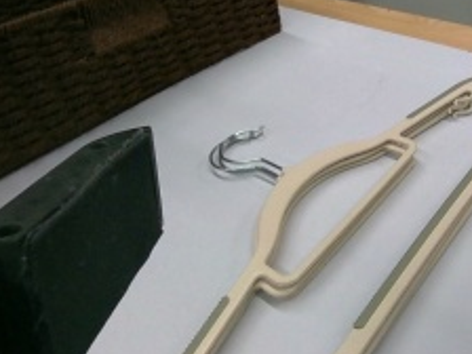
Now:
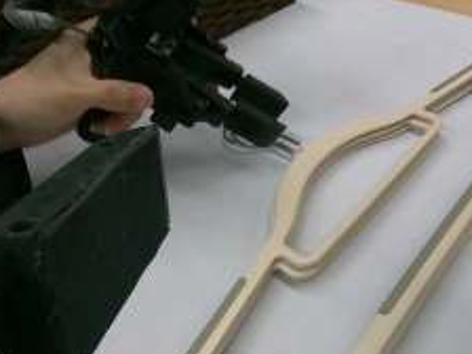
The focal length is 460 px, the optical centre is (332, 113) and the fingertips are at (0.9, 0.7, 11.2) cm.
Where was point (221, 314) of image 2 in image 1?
[205, 332]
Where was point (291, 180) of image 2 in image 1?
[274, 203]
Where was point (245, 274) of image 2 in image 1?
[228, 294]
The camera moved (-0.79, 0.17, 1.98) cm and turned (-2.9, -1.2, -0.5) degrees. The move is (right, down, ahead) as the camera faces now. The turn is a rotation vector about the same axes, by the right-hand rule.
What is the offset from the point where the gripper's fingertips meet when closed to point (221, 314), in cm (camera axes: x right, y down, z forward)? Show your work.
Match in image 1: (205, 332)
Lens distortion: small
With the camera's turn undone = (205, 332) rotated by (2.9, 1.2, 0.5) degrees = (216, 302)
Shift in y = 302 - 314 = -12 px
Pixels from centre = 302 - 113 = 189 px
Depth = (focal length · move down - pixels from centre · move ahead) / shift = (460 · 0.17 - 189 · 1.98) / (-12) = (78.2 - 374.22) / (-12) = -296.02 / (-12) = 24.7 cm
Right of the camera = (x - centre x) · depth / focal length = (221 - 332) · 24.7 / 460 = -6.0 cm
Down from the camera = (y - centre y) · depth / focal length = (314 - 113) · 24.7 / 460 = 10.8 cm
Offset = (right, down, depth) - fingertips = (-6.0, 10.8, 24.7) - (0.9, 0.7, 11.2) = (-6.9, 10.1, 13.5) cm
Would closing now pinch that exact spot? no
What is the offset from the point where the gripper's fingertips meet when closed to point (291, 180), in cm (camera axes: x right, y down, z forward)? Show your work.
Match in image 1: (274, 203)
Lens distortion: small
With the camera's turn undone = (274, 203) rotated by (2.9, 1.2, 0.5) degrees = (284, 178)
Shift in x = 284 - 291 = -7 px, too small to triangulate
Depth by eye ≈ 31.4 cm
Right of the camera = (x - centre x) · depth / focal length = (291 - 332) · 31.4 / 460 = -2.8 cm
Down from the camera = (y - centre y) · depth / focal length = (180 - 113) · 31.4 / 460 = 4.6 cm
Offset = (right, down, depth) - fingertips = (-2.8, 4.6, 31.4) - (0.9, 0.7, 11.2) = (-3.7, 3.9, 20.2) cm
Would closing now pinch that exact spot? no
